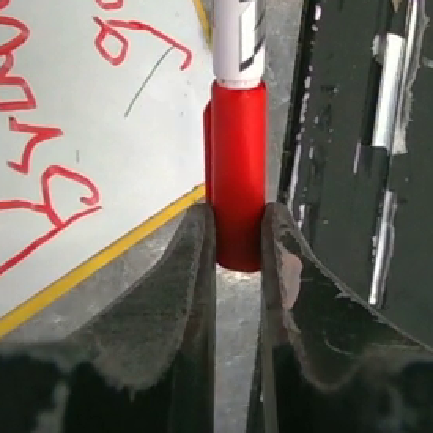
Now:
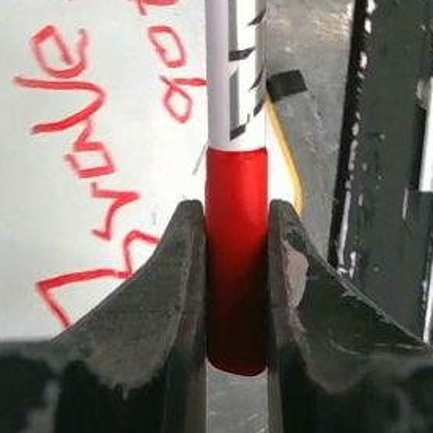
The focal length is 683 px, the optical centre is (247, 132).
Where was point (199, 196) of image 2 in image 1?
[130, 137]
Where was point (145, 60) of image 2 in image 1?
[77, 0]
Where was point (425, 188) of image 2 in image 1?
[378, 142]
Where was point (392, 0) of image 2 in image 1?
out of view
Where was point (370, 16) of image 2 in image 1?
out of view
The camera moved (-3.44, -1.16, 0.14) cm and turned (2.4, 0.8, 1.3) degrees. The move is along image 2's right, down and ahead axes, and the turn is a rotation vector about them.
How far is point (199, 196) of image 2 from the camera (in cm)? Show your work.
In image 1: (130, 137)
Lens distortion: small
Without the rotation = (130, 137) rotated by (-2.4, -0.8, -1.3) degrees = (120, 168)
Parallax in x = 120 - 199 = -79 px
Pixels from centre = 120 - 247 = -127 px
Depth = (focal length * move right - pixels from centre * move ahead) / parallax = (683 * (-3.44) - (-127) * 0.14) / (-79) = (-2349.52 - (-17.78)) / (-79) = -2331.74 / (-79) = 29.5 cm
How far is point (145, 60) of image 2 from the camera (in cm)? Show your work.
In image 1: (77, 0)
Lens distortion: small
Without the rotation = (77, 0) rotated by (-2.4, -0.8, -1.3) degrees = (65, 33)
Parallax in x = 65 - 145 = -80 px
Pixels from centre = 65 - 247 = -182 px
Depth = (focal length * move right - pixels from centre * move ahead) / parallax = (683 * (-3.44) - (-182) * 0.14) / (-80) = (-2349.52 - (-25.48)) / (-80) = -2324.04 / (-80) = 29.1 cm
